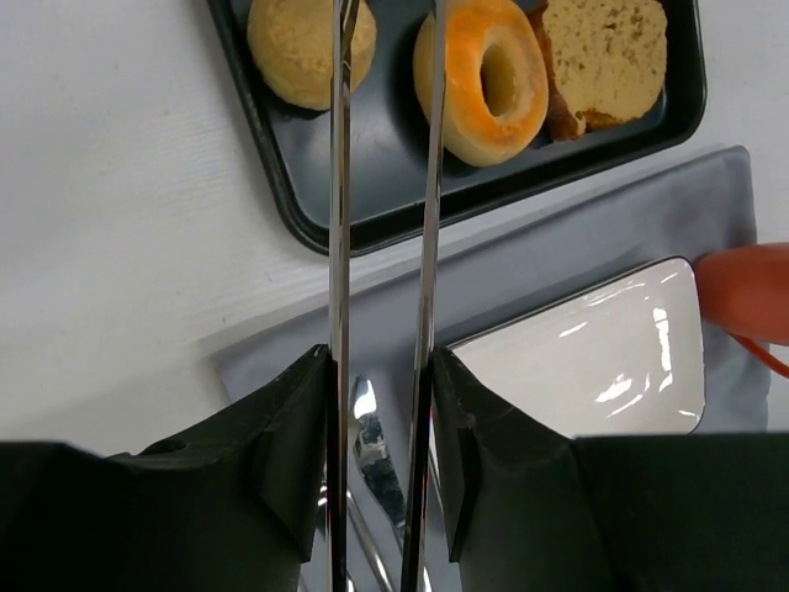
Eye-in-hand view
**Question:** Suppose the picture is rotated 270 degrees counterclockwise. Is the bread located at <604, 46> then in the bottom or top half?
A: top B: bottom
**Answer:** B

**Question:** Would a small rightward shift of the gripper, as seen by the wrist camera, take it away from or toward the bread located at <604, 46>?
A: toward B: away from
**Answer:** A

